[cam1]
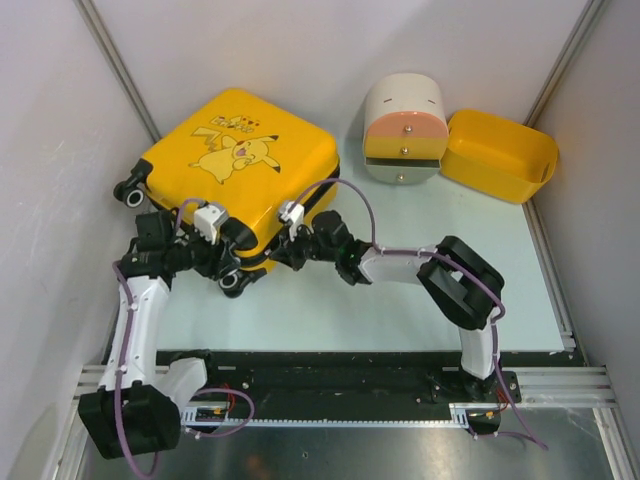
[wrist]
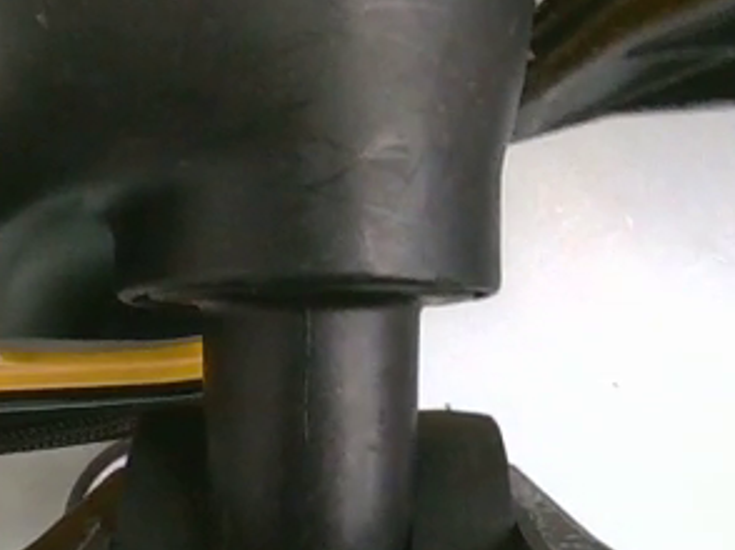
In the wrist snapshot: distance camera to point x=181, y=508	11 cm
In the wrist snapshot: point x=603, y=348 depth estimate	32 cm
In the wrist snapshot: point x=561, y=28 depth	19 cm
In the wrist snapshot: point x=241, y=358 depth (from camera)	11 cm
